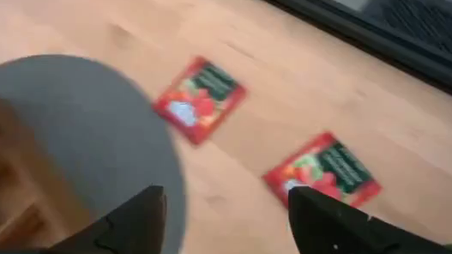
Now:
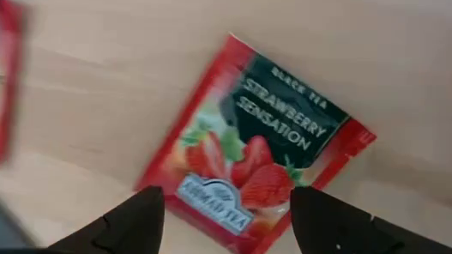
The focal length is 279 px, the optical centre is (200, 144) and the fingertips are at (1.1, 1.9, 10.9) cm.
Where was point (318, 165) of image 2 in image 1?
[355, 195]
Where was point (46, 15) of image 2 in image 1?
[254, 97]
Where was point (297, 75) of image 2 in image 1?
[353, 154]
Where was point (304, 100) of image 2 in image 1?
[354, 164]
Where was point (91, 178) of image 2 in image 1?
[235, 167]
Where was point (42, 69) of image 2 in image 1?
[242, 114]
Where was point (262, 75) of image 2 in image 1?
[339, 149]
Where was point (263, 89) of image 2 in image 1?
[338, 154]
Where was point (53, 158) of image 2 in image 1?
[224, 151]
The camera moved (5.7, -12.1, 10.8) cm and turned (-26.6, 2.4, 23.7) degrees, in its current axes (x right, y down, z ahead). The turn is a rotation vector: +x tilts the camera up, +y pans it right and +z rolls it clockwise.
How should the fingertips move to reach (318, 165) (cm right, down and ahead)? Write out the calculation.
Match in image 1: (355, 195)
Lens distortion: small
Corrected for the turn = (355, 195) rotated by (26.6, -2.4, -23.7) degrees = (332, -3)
Disparity in y = -3 - 165 = -168 px
Pixels from centre = -3 - 144 = -147 px
Depth = (focal length * move down - pixels from centre * move ahead) / disparity = (279 * (-12.1) - (-147) * 10.8) / (-168) = (-3375.9 - (-1587.6)) / (-168) = -1788.3 / (-168) = 10.6 cm
Right of the camera = (x - centre x) * depth / focal length = (318 - 200) * 10.6 / 279 = 4.5 cm
Down from the camera = (y - centre y) * depth / focal length = (165 - 144) * 10.6 / 279 = 0.8 cm
From the fingertips = (right, down, depth) - fingertips = (4.5, 0.8, 10.6) - (1.1, 1.9, 10.9) = (3.4, -1.1, -0.3) cm
Between the fingers? maybe
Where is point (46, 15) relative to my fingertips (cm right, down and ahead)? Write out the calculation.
Match in image 1: (254, 97)
Lens distortion: small
Corrected for the turn = (254, 97) rotated by (26.6, -2.4, -23.7) degrees = (194, -77)
Disparity in x = 194 - 46 = 148 px
Pixels from centre = 194 - 200 = -6 px
Depth = (focal length * move right - pixels from centre * move ahead) / disparity = (279 * 5.7 - (-6) * 10.8) / 148 = (1590.3 - (-64.8)) / 148 = 1655.1 / 148 = 11.2 cm
Right of the camera = (x - centre x) * depth / focal length = (46 - 200) * 11.2 / 279 = -6.2 cm
Down from the camera = (y - centre y) * depth / focal length = (15 - 144) * 11.2 / 279 = -5.2 cm
From the fingertips = (right, down, depth) - fingertips = (-6.2, -5.2, 11.2) - (1.1, 1.9, 10.9) = (-7.3, -7.1, 0.3) cm
Between the fingers? no
